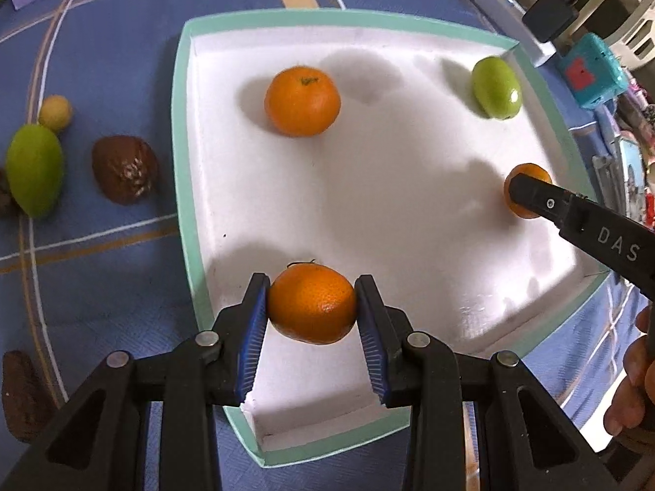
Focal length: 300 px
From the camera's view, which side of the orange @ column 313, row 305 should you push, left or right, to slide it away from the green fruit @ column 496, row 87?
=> Right
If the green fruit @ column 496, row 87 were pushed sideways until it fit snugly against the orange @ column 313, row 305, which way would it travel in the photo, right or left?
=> Left
